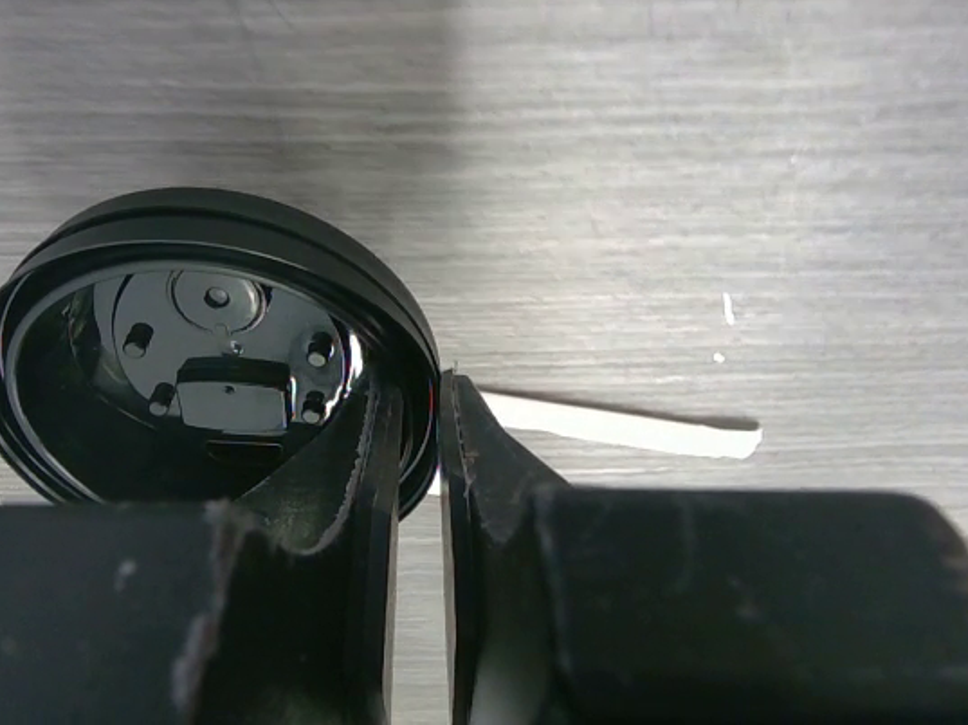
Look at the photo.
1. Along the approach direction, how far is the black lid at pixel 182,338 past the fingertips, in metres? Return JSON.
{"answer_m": 0.008}
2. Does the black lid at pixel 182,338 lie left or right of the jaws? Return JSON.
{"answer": "left"}
